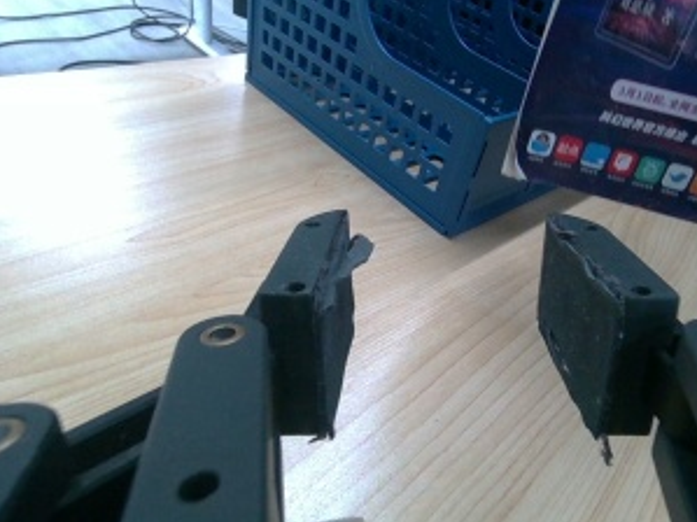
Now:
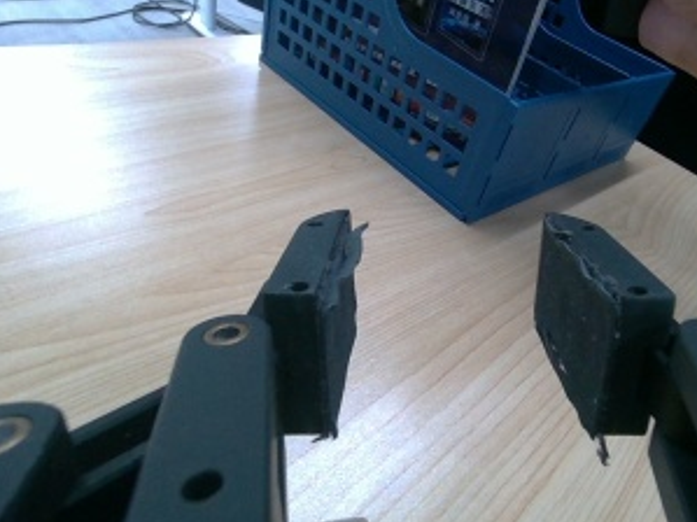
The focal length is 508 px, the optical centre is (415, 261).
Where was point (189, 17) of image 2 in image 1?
[186, 31]
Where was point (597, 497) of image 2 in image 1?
[573, 510]
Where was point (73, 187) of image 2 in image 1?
[57, 216]
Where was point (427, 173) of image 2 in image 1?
[409, 189]
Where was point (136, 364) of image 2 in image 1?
[116, 392]
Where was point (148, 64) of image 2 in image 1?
[134, 88]
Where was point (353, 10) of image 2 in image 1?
[331, 31]
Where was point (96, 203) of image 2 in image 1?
[80, 232]
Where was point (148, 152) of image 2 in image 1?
[132, 178]
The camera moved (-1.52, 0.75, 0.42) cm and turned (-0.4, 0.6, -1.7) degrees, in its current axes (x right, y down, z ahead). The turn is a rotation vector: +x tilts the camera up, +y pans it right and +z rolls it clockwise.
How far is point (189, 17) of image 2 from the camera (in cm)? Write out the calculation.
Match in image 1: (186, 31)
Lens distortion: small
With the camera's turn undone = (186, 31) rotated by (0.4, -0.6, 1.7) degrees = (186, 19)
Disparity in x = 186 - 189 = -3 px, too small to triangulate
Estimated depth ≈ 195.3 cm
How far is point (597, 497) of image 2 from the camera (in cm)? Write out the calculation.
Match in image 1: (573, 510)
Lens distortion: small
With the camera's turn undone = (573, 510) rotated by (0.4, -0.6, 1.7) degrees = (559, 509)
Disparity in x = 559 - 597 = -38 px
Pixels from centre = 559 - 415 = 144 px
Depth = (focal length · move right - pixels from centre · move ahead) / disparity = (508 · (-1.52) - 144 · 0.42) / (-38) = (-772.16 - 60.48) / (-38) = -832.64 / (-38) = 21.9 cm
